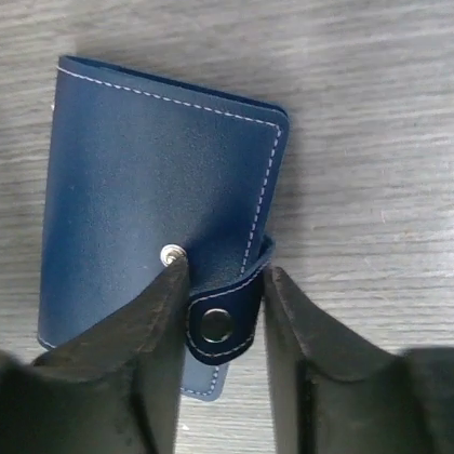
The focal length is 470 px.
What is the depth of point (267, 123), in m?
0.131
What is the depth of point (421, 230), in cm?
15.2
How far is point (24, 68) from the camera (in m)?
0.161
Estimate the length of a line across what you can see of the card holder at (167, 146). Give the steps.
Actual size ≈ 7.6 cm
Edges: (44, 215), (272, 245)
Size in pixels = sqrt((272 - 44)^2 + (245 - 215)^2) = 230 px
